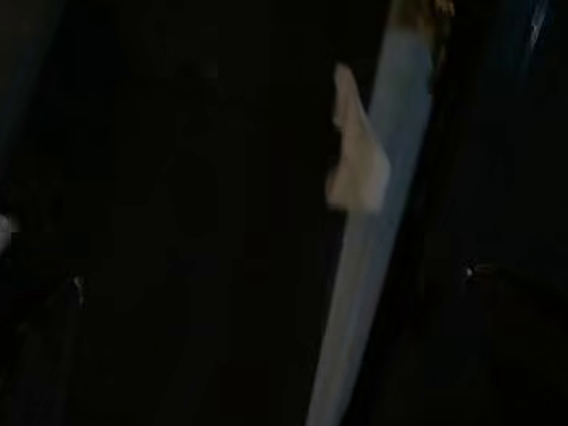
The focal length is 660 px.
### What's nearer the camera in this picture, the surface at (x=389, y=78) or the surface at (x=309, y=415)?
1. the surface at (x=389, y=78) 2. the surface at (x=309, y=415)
1. the surface at (x=389, y=78)

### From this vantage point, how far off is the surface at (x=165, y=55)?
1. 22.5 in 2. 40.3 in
1. 22.5 in

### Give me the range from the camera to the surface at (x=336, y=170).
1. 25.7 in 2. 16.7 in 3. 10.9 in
1. 25.7 in

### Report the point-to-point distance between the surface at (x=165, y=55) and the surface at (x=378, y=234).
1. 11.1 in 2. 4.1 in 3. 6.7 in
1. 11.1 in

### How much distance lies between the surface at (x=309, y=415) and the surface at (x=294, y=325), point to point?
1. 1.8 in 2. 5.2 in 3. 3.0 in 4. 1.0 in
2. 5.2 in

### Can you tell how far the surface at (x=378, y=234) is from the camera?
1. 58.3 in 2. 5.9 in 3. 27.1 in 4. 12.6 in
3. 27.1 in

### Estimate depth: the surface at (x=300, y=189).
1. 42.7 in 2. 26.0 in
2. 26.0 in

